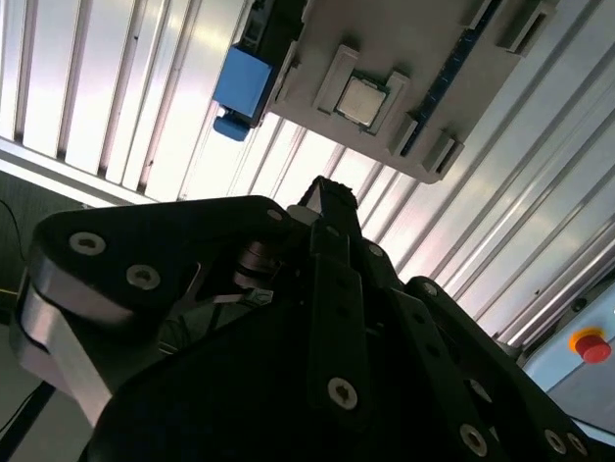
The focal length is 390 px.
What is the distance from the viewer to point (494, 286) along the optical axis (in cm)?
43.5

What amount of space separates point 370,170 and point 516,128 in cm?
13.4

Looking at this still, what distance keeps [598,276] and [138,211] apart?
49.1cm

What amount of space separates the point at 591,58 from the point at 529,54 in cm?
5.1

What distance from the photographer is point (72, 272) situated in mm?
68

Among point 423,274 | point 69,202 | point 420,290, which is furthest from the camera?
point 69,202

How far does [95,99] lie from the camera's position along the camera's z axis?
344 millimetres

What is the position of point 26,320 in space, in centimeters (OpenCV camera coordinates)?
(-5.8, 1.8, 7.9)

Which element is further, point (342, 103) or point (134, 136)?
point (134, 136)

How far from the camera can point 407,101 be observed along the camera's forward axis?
0.329 metres

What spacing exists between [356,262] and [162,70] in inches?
11.52

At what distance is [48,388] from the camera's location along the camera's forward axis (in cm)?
108.1

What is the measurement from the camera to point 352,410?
6.3 centimetres

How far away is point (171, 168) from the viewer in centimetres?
37.5

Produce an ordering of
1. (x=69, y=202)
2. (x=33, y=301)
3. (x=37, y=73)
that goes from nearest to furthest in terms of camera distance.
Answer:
(x=33, y=301)
(x=37, y=73)
(x=69, y=202)

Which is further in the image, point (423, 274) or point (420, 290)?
point (423, 274)

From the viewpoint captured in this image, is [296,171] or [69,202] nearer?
[296,171]

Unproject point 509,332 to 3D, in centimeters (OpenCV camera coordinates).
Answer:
(24.4, 12.2, 46.7)

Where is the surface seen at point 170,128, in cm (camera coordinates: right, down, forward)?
(-12.6, -9.4, 35.6)

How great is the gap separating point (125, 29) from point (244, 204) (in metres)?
0.290

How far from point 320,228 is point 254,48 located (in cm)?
10.5

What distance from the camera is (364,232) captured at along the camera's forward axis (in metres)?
0.406

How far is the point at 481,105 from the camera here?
330 mm
